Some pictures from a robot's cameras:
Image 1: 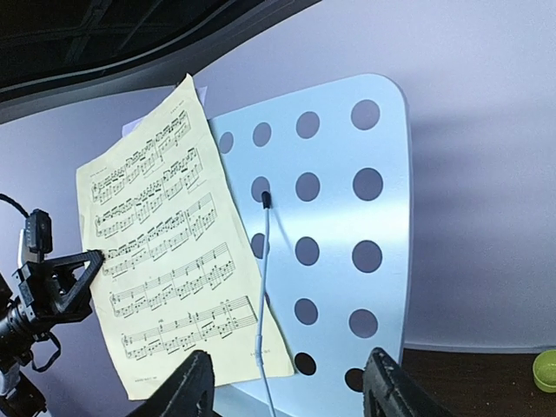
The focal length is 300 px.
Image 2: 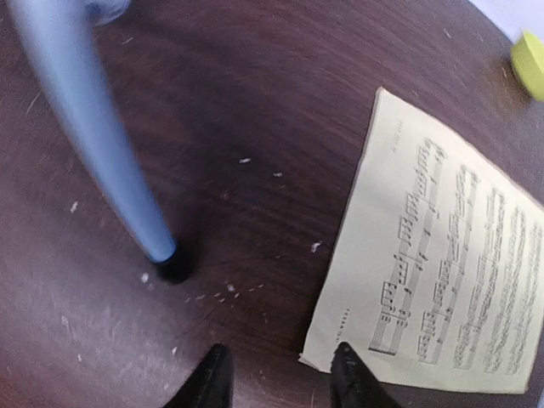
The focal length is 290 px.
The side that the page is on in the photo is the right.
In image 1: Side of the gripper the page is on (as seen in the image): left
